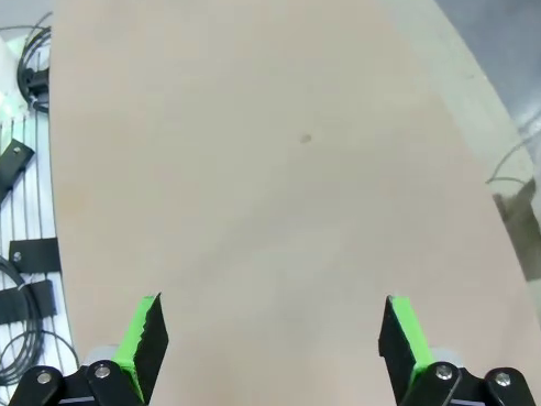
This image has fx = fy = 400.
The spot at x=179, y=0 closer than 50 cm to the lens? nope
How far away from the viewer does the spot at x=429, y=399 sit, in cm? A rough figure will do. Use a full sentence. Along the camera's viewing axis, the spot at x=429, y=399 is 8 cm out.
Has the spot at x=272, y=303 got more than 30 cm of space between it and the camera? yep
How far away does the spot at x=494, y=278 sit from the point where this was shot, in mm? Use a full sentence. In camera coordinates, the spot at x=494, y=278 has a depth of 480 mm.
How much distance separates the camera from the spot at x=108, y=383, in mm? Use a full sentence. The range from the camera to the spot at x=108, y=383 is 88 mm.
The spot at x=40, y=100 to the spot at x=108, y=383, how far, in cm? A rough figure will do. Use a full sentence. The direct distance between the spot at x=40, y=100 and the spot at x=108, y=383 works out to 77 cm.
